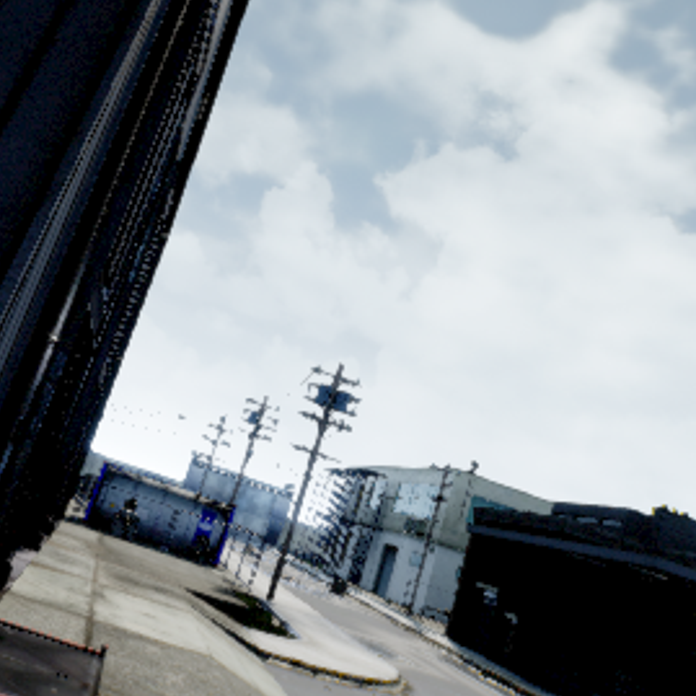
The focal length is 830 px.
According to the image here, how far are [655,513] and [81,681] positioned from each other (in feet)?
130

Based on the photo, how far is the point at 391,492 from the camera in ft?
229

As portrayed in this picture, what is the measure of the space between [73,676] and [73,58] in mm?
4141

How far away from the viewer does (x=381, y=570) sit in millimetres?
67593

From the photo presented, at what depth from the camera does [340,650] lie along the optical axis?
2596 centimetres

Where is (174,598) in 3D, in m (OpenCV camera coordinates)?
(-4.29, 5.98, 20.35)

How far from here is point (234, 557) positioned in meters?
52.4

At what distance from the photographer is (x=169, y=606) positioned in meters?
18.8

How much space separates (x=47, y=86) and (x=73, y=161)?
0.67 meters

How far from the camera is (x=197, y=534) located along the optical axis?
4084cm

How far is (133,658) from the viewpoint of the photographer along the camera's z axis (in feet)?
40.8

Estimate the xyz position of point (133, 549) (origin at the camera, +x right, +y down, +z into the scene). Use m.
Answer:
(-7.60, 6.90, 28.96)

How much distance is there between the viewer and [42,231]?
4728 millimetres

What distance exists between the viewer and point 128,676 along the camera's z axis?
444 inches

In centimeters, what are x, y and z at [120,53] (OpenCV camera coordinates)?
(-154, -200, 530)
